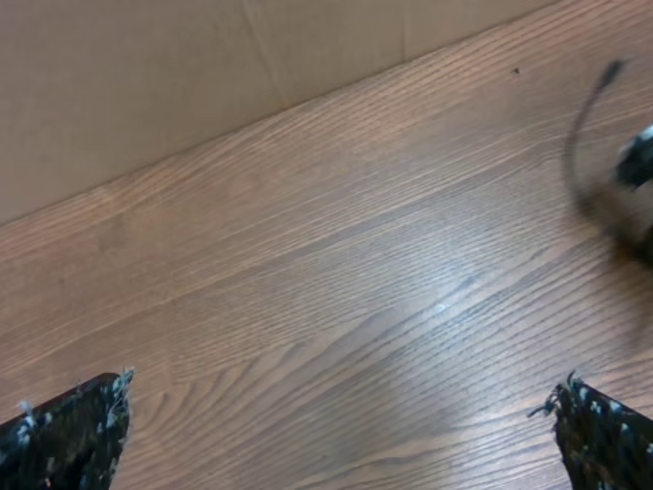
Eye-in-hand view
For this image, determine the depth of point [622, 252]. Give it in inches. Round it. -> 16 in
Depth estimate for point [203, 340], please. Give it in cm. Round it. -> 46 cm
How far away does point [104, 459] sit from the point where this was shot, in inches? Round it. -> 3 in
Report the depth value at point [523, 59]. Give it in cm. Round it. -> 48 cm
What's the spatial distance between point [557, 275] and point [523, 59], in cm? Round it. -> 25 cm
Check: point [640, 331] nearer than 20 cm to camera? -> nope
